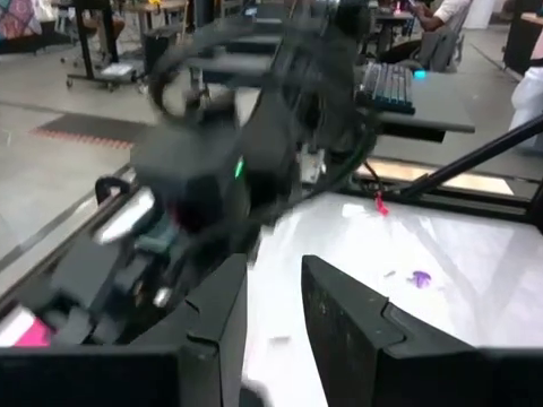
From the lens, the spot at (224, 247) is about 0.8 ft away.
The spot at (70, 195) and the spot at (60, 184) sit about 0.5 ft from each other.
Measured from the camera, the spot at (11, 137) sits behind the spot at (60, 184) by 1.9 ft.
